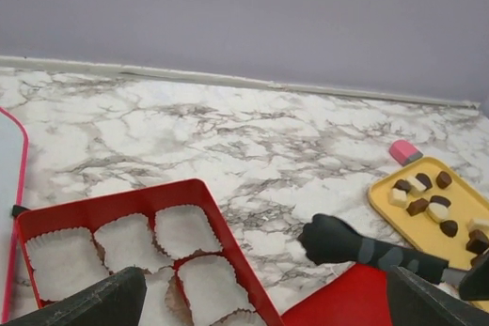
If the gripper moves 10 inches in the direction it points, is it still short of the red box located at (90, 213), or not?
no
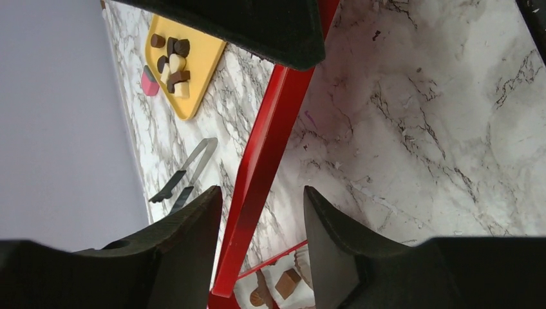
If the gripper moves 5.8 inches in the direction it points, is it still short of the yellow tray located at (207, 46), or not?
yes
